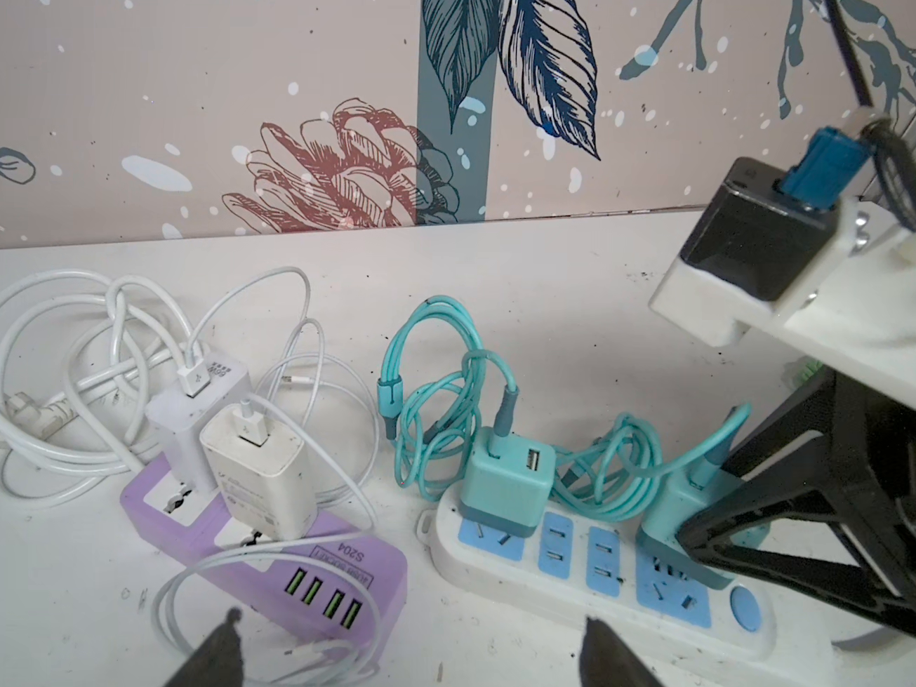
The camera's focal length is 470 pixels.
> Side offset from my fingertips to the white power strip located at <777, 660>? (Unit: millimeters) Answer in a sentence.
With respect to the gripper tips, the lateral displacement of the white power strip located at <777, 660> is 168 mm to the right.
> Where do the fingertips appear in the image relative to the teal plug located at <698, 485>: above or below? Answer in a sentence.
The fingertips appear below the teal plug located at <698, 485> in the image.
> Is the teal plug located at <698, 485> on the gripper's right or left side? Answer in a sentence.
To line up with the teal plug located at <698, 485>, the gripper must shift right.
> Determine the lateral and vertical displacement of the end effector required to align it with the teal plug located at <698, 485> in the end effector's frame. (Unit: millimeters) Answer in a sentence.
The in-plane displacement from the gripper axis to the teal plug located at <698, 485> amounts to 126 mm to the right and 46 mm down.
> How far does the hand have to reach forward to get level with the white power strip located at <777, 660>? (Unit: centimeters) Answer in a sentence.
Counting only the direction the gripper points, the white power strip located at <777, 660> is ahead of the jaw tips by 7.3 cm.
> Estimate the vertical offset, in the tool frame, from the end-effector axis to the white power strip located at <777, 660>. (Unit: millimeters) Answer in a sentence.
The up/down offset of the white power strip located at <777, 660> from the tool axis, in the end effector's frame, is 118 mm down.
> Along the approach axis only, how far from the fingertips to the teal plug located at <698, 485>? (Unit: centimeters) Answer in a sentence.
The along-axis distance from the fingertips to the teal plug located at <698, 485> works out to 10.0 cm.
